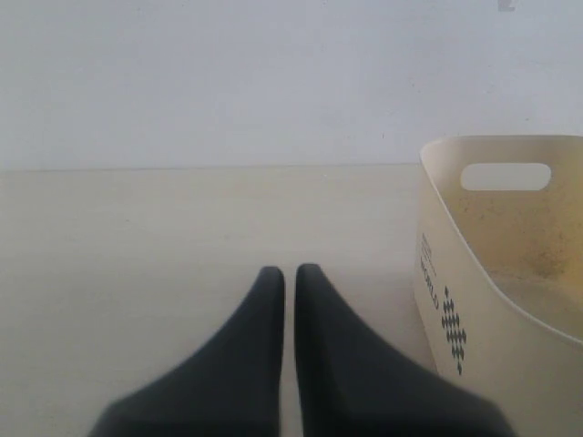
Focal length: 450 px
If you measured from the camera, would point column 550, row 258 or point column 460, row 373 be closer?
point column 460, row 373
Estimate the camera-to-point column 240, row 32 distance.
60.2 cm
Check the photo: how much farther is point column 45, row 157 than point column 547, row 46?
9.9 cm
